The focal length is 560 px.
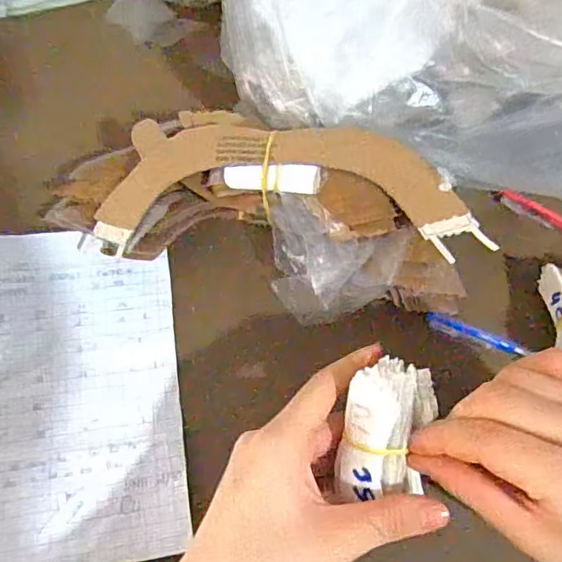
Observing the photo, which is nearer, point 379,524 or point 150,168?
point 379,524

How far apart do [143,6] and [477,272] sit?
329 mm

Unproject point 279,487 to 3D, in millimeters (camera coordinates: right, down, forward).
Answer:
(-1, 90, 245)

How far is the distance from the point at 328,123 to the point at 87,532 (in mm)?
257

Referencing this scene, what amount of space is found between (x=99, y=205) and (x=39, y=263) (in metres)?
0.055

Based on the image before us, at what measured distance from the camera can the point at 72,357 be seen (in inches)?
13.16

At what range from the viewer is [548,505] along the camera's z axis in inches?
8.32

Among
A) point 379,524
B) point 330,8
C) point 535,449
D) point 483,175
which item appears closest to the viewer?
point 535,449

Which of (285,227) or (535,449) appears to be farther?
(285,227)

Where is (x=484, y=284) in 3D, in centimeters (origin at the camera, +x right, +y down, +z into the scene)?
(13.1, 0.2, 36.0)

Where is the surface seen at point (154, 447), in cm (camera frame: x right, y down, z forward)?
(-7.1, 9.3, 31.2)

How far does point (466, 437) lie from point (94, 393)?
0.209 metres

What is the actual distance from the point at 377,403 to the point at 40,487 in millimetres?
187

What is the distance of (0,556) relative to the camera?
0.282 meters

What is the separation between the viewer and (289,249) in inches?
13.64

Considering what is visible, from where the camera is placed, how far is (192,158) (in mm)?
326

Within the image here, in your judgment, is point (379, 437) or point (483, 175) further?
point (483, 175)

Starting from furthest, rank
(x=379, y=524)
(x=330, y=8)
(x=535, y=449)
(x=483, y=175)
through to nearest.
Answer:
(x=483, y=175) > (x=330, y=8) > (x=379, y=524) > (x=535, y=449)

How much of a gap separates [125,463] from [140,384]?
0.150 feet

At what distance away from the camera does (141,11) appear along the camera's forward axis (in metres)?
0.445

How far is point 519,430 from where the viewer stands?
224 mm

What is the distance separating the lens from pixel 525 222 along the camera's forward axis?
37.3 centimetres

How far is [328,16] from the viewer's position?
30.0 cm
